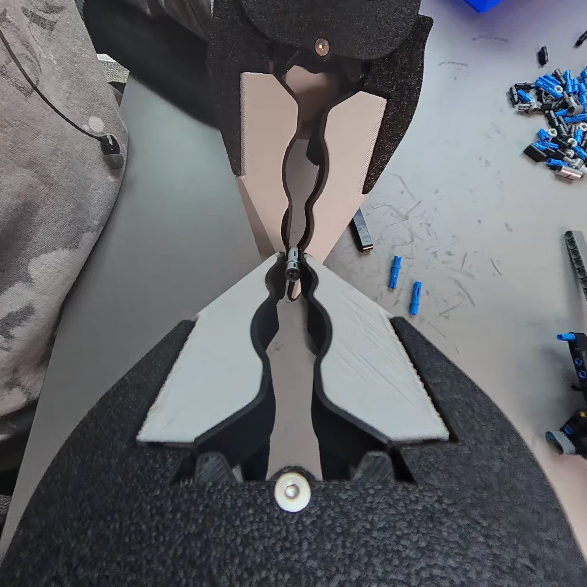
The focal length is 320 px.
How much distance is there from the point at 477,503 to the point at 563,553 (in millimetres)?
12

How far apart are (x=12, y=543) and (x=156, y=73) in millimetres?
290

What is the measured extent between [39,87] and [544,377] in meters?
0.373

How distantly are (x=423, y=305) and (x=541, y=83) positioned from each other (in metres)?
0.227

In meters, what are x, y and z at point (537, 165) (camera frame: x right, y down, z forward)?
(0.200, -0.105, 0.255)

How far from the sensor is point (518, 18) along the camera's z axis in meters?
0.288

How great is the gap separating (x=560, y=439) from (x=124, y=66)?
416 millimetres

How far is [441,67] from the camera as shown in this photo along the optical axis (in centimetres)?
27.2

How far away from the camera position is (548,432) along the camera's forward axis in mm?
207

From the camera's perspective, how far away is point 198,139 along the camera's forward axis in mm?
246

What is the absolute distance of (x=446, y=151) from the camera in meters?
0.254

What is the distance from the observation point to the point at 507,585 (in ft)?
0.140

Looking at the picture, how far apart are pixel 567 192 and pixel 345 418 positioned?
0.982 feet

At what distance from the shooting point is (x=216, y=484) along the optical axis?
53 mm

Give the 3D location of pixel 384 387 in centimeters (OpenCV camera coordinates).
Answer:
(2.2, 2.2, 7.4)

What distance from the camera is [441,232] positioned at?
23.9cm

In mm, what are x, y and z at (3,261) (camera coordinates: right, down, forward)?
(-164, -19, 180)

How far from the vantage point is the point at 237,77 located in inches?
5.09
